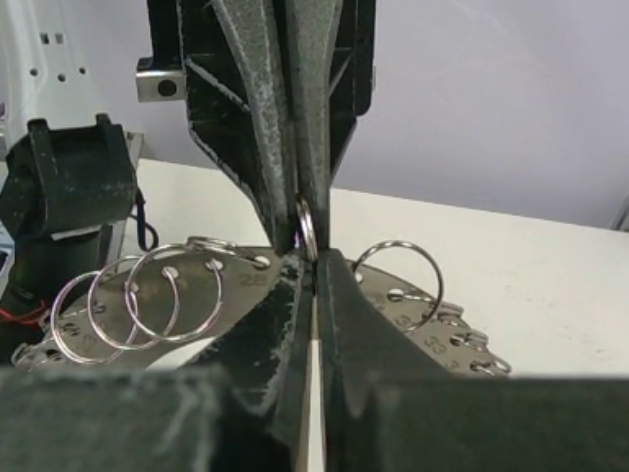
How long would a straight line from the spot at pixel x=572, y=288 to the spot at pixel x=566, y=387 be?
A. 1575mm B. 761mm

B

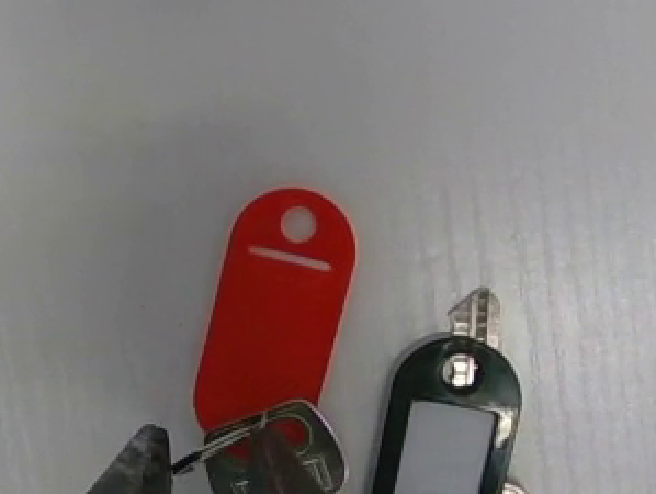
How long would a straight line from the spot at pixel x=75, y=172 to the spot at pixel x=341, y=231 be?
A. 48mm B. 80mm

A

